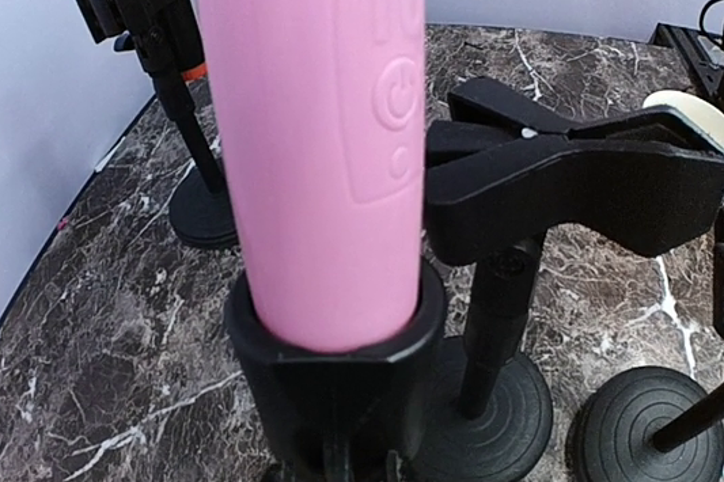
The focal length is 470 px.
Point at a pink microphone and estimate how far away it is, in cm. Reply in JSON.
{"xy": [311, 2], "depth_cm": 5.1}
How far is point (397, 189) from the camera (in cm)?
6.8
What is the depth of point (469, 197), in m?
0.100
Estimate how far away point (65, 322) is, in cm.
37.9
